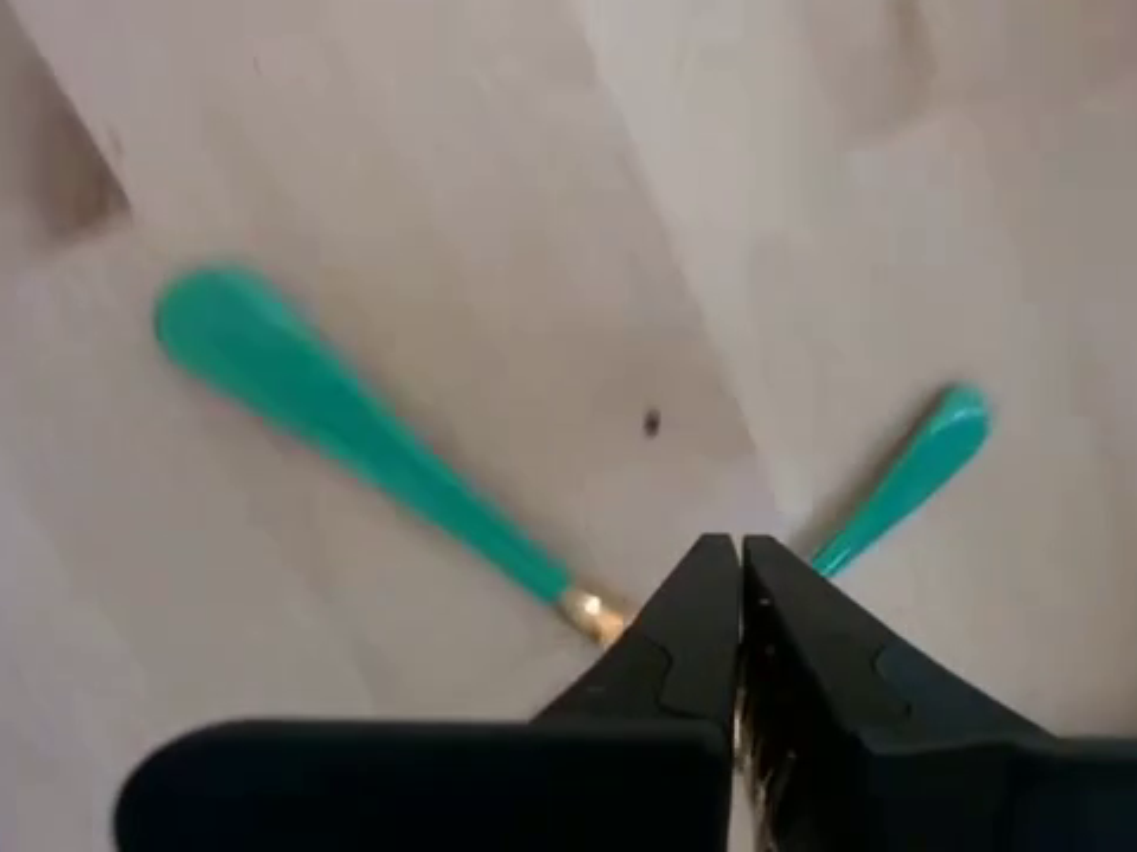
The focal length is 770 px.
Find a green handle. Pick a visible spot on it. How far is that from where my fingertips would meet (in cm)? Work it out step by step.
Where the fingertips would meet: at (738, 560), depth ≈ 10.9 cm
Green handle: at (941, 448), depth ≈ 19.7 cm
Ahead = object depth − fingertip depth = 19.7 − 10.9 = 8.8 cm
Right of the fingertips ≈ 6.1 cm
Down from the fingertips ≈ -1.4 cm
Total distance = √(ahead² + right² + down²) = √(8.8² + 6.1² + (-1.4)²) = 10.8 cm
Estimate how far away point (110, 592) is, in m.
0.157
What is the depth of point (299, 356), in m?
0.155
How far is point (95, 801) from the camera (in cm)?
16.4
